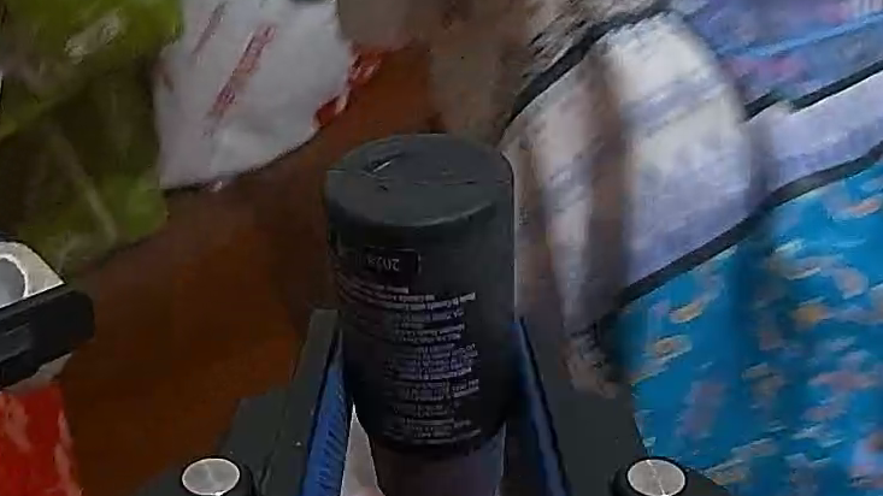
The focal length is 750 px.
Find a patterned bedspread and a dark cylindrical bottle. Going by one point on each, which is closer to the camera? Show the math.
Patterned bedspread: pixel (853, 165), depth ≈ 30.1 cm
Dark cylindrical bottle: pixel (418, 208), depth ≈ 9.5 cm
Compare the depths: 9.5 < 30.1
Closer: dark cylindrical bottle
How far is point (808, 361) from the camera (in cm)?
27.2
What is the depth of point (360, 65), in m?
1.03
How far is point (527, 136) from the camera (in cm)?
37.1
